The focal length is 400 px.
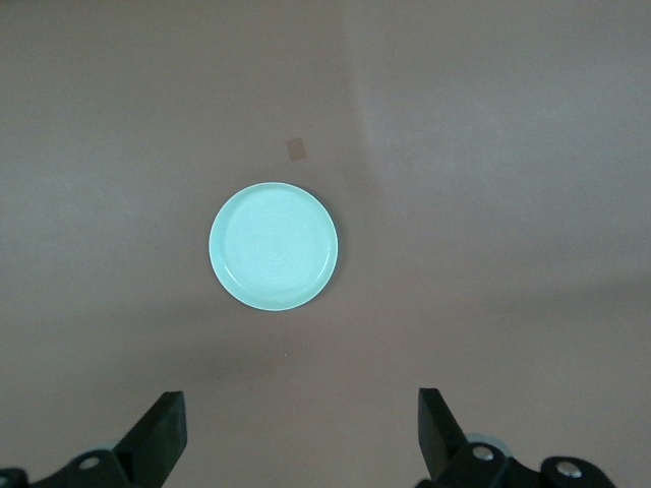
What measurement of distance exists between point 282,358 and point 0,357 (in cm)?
43.0

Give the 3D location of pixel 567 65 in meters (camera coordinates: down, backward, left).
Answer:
(-0.257, -0.550, -0.335)

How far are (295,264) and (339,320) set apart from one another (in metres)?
0.106

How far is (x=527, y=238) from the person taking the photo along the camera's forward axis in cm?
57.1

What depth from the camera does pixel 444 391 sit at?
1.955 ft

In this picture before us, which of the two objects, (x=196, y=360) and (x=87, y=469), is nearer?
(x=87, y=469)

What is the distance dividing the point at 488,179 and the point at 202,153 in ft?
1.355

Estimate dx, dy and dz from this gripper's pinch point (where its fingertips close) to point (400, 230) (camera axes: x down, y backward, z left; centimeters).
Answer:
(-8.9, -41.0, -11.4)

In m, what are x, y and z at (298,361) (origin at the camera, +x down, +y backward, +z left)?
(0.170, -0.594, 0.045)

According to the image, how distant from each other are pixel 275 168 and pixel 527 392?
0.507 m

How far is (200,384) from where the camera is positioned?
1.964ft

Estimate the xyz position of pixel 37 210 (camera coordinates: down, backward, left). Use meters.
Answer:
(-0.055, -0.575, 0.429)

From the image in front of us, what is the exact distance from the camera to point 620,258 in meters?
0.571

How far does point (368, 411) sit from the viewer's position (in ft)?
1.969

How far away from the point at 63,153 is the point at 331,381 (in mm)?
518

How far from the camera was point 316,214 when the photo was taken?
0.571m

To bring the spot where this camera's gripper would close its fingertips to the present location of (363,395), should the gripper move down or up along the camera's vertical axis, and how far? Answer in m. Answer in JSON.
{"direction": "down", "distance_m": 0.162}

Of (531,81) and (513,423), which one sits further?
(513,423)

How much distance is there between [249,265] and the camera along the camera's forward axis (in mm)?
580

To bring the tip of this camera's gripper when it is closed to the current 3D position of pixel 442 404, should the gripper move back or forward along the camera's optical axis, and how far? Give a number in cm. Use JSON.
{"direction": "back", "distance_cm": 3.0}

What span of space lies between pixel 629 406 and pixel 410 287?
15.11 inches

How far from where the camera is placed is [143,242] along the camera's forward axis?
579 mm

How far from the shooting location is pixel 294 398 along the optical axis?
0.599 meters

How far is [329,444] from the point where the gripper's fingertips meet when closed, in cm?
50.3
